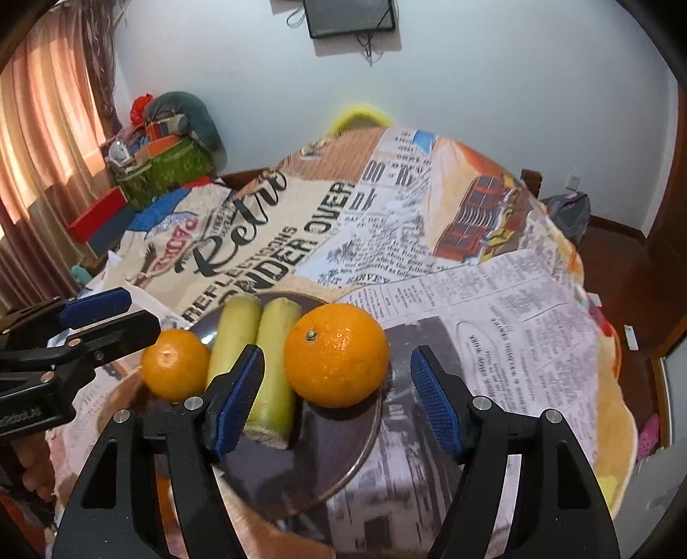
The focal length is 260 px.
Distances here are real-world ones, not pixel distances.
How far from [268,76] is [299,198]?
3.866 ft

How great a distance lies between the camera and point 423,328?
0.681ft

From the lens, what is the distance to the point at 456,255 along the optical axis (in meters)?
0.272

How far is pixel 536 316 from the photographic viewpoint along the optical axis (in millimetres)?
195

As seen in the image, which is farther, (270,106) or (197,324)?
(270,106)

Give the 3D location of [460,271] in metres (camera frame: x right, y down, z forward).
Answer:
(0.128, -0.015, 0.253)

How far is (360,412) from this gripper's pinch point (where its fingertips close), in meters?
0.059

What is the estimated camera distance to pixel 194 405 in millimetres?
71

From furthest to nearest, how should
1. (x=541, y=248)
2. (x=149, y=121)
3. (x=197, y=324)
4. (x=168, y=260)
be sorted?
(x=149, y=121) → (x=168, y=260) → (x=541, y=248) → (x=197, y=324)

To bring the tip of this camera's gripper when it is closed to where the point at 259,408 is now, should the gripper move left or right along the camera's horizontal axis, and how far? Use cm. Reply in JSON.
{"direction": "left", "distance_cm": 4.9}

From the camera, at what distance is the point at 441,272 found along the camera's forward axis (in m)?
0.254

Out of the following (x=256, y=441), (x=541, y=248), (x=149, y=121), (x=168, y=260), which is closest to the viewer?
(x=256, y=441)

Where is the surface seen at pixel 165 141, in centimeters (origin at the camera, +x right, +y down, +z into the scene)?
(-98.2, -83.1, 114.0)

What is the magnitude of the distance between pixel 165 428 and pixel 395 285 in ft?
0.737

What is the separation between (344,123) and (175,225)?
1.124 m

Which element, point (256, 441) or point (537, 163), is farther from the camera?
point (537, 163)

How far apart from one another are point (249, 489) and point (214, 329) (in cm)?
14.6

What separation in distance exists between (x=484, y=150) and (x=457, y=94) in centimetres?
33.2

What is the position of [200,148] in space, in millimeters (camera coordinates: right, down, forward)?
(-846, -861, 1353)

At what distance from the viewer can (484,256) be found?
10.44 inches

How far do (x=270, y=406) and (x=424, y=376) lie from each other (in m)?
0.104

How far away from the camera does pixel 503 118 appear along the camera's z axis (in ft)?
3.039

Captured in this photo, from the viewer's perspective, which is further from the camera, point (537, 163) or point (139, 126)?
point (139, 126)

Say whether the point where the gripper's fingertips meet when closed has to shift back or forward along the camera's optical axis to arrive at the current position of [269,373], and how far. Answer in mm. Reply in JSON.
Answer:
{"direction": "forward", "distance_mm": 40}

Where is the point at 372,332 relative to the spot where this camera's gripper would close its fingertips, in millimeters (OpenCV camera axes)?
(20, -10, 21)

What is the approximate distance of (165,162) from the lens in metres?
1.146

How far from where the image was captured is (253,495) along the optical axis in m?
0.129
